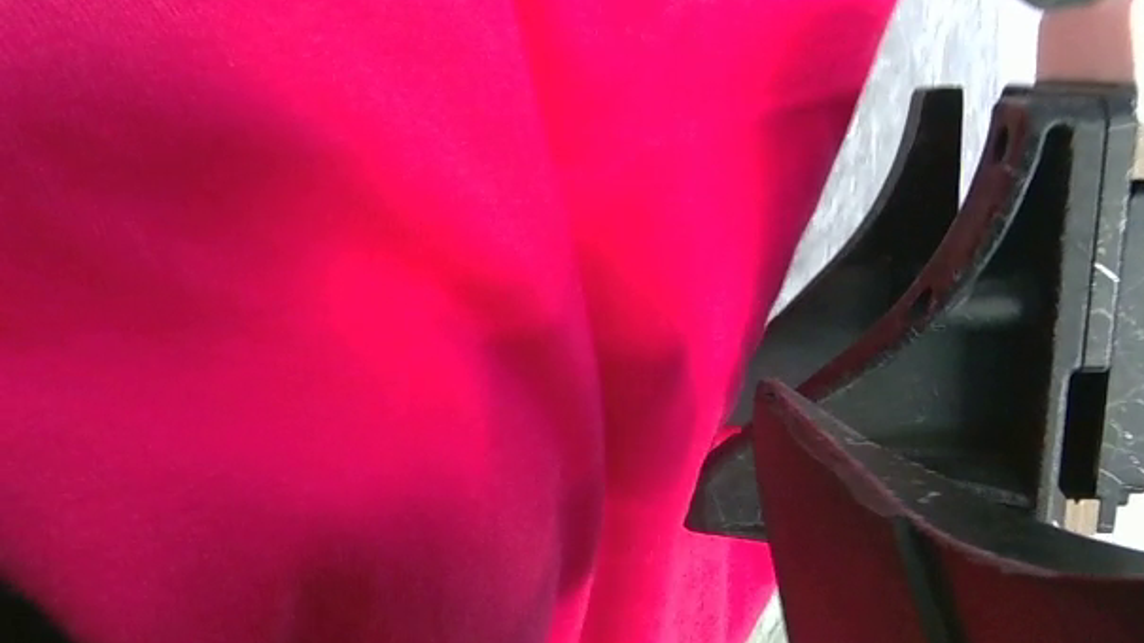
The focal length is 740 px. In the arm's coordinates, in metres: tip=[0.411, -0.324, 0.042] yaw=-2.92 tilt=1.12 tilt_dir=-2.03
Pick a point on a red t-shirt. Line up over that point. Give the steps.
Red t-shirt: at (409, 188)
Going straight down, the gripper lands at: (573, 393)
Error right in the image: about -0.044 m
Error up in the image: about 0.039 m
Image right, in the arm's axes = (cos(yaw), sin(yaw)) = (cos(-2.92), sin(-2.92)) = (-0.976, -0.220)
Image up, in the arm's axes = (-sin(yaw), cos(yaw)) = (0.220, -0.976)
Move = error right * image right + error up * image up = -0.044 * (-0.976, -0.220) + 0.039 * (0.220, -0.976) = (0.052, -0.028) m
Target = tip + move = (0.411, -0.324) + (0.052, -0.028) = (0.463, -0.352) m
Length of the move = sqrt(0.052^2 + (-0.028)^2) = 0.059 m
Lined up before moving (within 0.02 m)? 0.059 >= 0.02, so no
